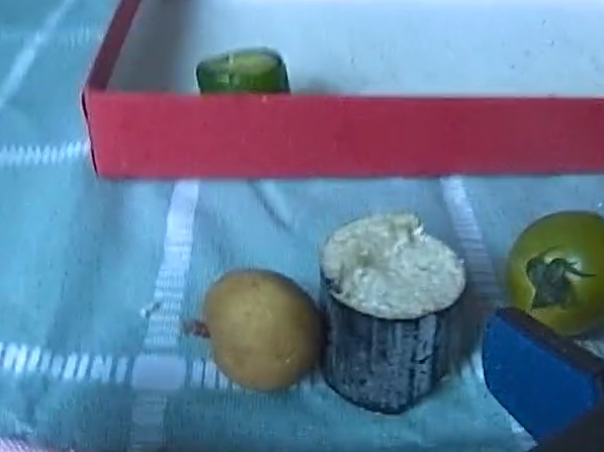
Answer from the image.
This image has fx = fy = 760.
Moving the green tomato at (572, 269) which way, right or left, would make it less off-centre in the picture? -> left
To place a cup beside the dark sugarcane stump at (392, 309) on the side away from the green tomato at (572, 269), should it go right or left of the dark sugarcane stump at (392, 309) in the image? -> left
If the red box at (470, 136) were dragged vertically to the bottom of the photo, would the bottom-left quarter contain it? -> no
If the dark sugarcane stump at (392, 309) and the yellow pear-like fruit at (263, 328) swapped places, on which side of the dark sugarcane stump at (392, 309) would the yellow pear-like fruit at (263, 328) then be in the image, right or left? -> right
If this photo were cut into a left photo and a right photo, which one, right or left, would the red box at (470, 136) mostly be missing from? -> left
